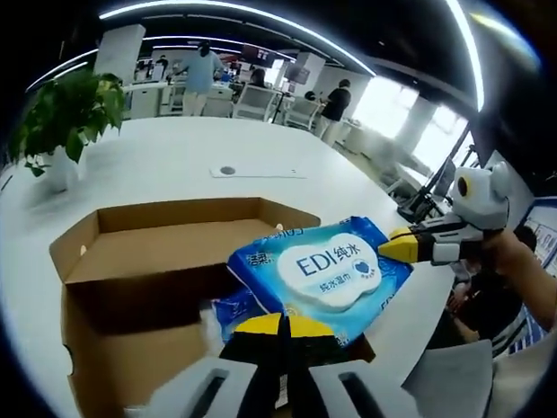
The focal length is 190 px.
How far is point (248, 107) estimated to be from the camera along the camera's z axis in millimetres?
2214

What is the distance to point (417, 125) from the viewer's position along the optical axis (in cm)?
315.5

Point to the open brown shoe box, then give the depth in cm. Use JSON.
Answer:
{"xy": [146, 253], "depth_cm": 17.0}

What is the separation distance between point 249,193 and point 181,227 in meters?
0.195

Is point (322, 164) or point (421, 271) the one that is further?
point (322, 164)

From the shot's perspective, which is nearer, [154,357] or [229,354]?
[229,354]

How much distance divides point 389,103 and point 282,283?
5.224 meters

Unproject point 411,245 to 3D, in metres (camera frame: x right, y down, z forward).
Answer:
(0.137, 0.035, 0.159)

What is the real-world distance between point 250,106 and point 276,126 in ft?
4.981

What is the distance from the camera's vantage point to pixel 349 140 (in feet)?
14.060

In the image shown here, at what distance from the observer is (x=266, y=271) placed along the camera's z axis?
5.54 inches

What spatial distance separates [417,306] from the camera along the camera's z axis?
0.308 metres

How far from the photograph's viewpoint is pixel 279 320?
0.316 ft

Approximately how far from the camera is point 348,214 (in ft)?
1.649

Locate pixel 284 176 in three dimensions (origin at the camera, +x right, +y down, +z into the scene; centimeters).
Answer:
(1.7, -9.5, 55.2)

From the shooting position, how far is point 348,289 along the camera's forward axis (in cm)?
13.8

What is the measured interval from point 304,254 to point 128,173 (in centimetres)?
46.5

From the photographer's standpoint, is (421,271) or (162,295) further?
(421,271)

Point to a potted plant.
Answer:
(66, 110)
